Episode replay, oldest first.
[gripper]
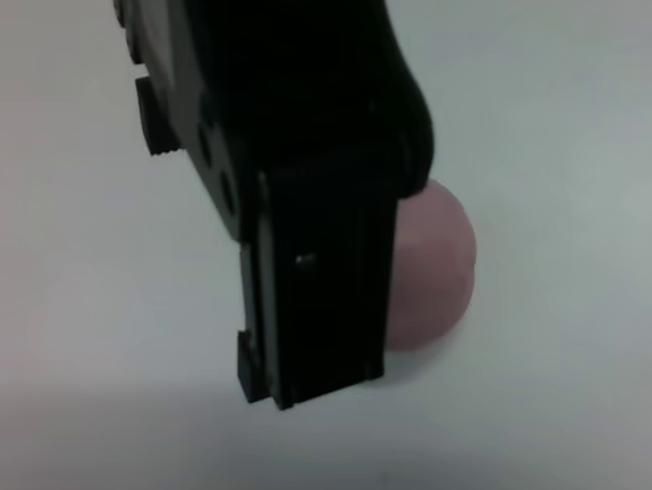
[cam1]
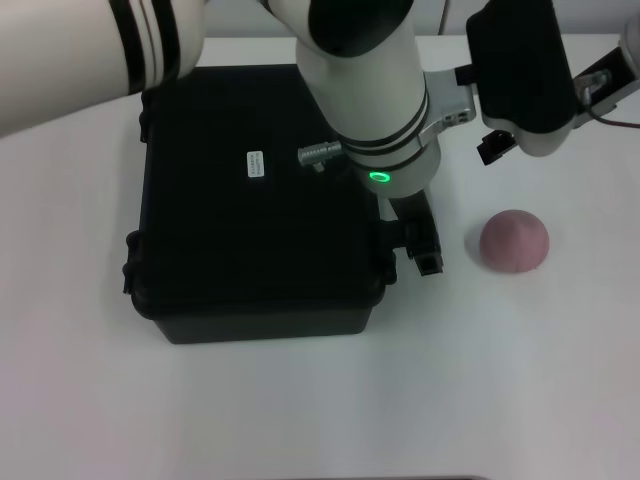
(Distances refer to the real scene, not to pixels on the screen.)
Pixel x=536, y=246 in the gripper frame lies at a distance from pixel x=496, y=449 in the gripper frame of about 8.6 cm.
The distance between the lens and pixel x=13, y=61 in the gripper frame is 38.9 cm.
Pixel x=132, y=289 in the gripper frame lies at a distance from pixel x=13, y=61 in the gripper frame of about 12.6 cm.
